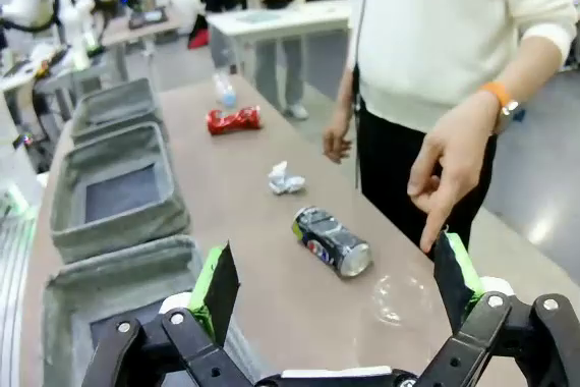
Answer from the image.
Edge to edge, the dark crushed drink can spans 5.4 centimeters.
The estimated depth of the dark crushed drink can from the camera is 48.6 centimeters.
